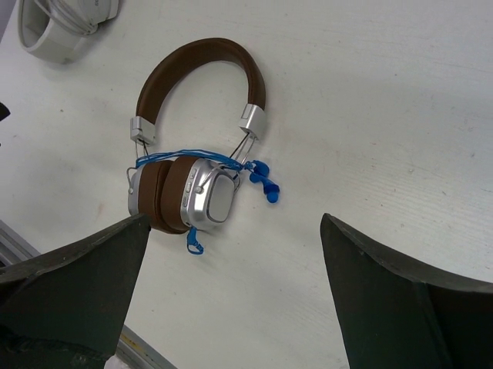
The separation between the fingertips and the headphones at pixel x=186, y=194 measures 13.2 centimetres.
